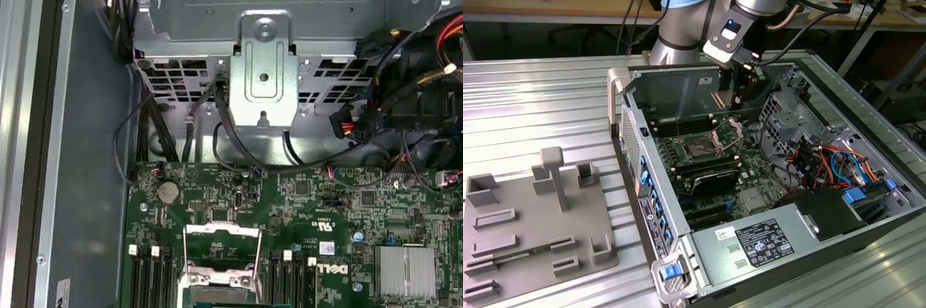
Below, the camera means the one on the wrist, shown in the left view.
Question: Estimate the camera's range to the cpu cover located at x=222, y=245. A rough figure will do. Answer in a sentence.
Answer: The estimated depth of the cpu cover located at x=222, y=245 from the camera is 12 in.

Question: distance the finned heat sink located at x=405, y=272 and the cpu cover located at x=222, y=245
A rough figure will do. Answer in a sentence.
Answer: Measured in 3D, the distance from the finned heat sink located at x=405, y=272 to the cpu cover located at x=222, y=245 is 6 in.

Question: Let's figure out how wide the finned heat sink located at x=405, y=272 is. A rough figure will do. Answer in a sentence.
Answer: A grasp on the finned heat sink located at x=405, y=272 requires a jaw opening of about 2 in.

